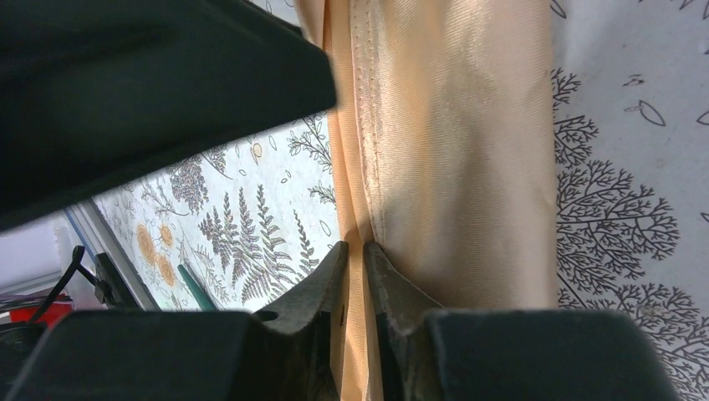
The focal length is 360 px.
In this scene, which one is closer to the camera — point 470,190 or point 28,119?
point 28,119

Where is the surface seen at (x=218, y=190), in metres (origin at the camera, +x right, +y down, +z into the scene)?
(-0.088, -0.009, 0.229)

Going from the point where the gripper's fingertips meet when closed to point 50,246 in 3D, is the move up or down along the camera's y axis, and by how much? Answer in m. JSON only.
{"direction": "down", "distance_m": 0.054}

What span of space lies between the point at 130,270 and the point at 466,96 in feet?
1.375

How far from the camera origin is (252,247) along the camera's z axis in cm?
21.8

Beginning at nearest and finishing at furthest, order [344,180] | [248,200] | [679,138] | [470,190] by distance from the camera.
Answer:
[679,138]
[470,190]
[344,180]
[248,200]

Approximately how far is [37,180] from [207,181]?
17.5 centimetres

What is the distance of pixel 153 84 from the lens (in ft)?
0.226

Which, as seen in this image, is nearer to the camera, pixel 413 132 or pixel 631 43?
pixel 631 43

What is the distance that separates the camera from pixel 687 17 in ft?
0.263

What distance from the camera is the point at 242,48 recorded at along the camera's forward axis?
7.1cm

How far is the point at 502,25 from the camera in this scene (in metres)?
0.099

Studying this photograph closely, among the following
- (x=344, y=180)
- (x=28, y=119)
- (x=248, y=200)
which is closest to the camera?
(x=28, y=119)

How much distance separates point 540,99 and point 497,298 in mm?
59

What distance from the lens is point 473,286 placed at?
0.114m

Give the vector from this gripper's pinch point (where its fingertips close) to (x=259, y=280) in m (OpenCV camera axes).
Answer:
(-0.060, 0.028, 0.073)

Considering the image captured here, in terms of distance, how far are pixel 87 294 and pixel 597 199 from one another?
0.596 metres

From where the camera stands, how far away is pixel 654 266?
0.309ft

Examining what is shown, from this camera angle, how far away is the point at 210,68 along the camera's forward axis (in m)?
0.071

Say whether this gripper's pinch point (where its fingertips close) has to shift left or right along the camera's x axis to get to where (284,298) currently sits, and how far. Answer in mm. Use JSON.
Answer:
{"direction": "left", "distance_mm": 17}

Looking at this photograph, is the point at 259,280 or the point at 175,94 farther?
the point at 259,280

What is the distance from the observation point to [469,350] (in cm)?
3.3

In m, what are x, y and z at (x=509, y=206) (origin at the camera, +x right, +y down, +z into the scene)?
(0.045, 0.001, 0.107)

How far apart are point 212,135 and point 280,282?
146mm

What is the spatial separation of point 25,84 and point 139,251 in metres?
0.340

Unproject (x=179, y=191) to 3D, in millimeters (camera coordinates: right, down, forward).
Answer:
(-132, -10, 266)

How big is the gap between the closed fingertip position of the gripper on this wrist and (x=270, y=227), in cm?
7.1
